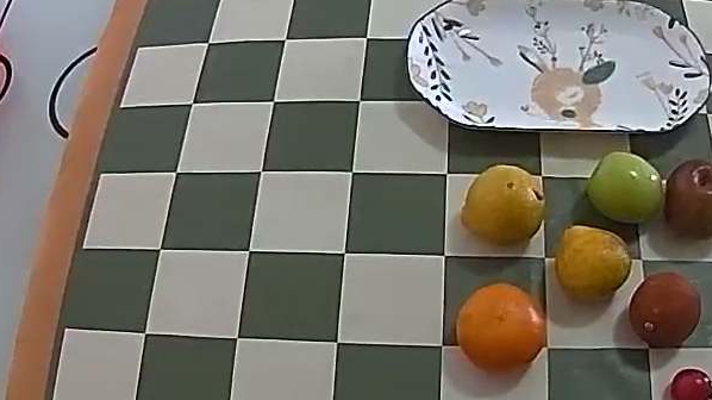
- For a vector drawn from the green apple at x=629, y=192 to the lemon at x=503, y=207 in image coordinates, does its horizontal component point right or left?
- left
- If you flipped this picture across its vertical axis, on which side of the orange at x=497, y=326 would the green apple be: right or left?
- left
- If each had a box made to fit it snugly and you swapped their boxes, which would not fit in its new box, the orange at x=497, y=326 or the floral plate at x=503, y=62?
- the floral plate
- With y measured upward from the image's bottom edge, which of the orange at x=497, y=326 or the lemon comes first when sorting by y descending?
- the lemon
- With only a small cloth at hand, which would be easier to cover completely, the floral plate at x=503, y=62 or the orange at x=497, y=326?
- the orange
- Which vertical edge of the picture, left or right, is furthest from the orange at x=497, y=326?
- left
